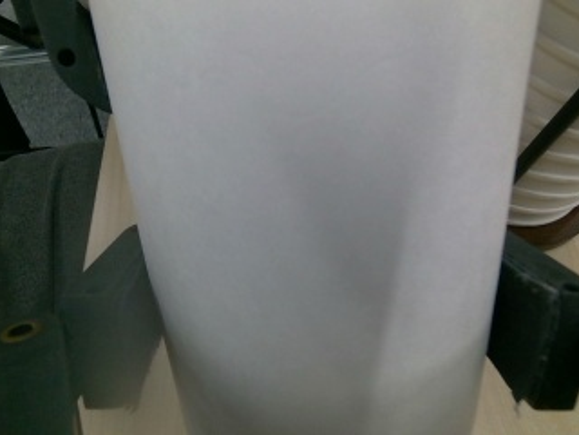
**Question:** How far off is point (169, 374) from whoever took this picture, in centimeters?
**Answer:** 19.0 cm.

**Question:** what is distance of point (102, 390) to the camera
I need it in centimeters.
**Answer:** 6.9 cm.

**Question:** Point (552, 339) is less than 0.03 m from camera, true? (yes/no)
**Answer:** No.

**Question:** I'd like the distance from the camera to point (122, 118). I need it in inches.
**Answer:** 2.3 in.

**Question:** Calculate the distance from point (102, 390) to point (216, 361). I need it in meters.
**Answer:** 0.022 m.

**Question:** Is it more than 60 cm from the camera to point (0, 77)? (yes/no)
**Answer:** Yes.

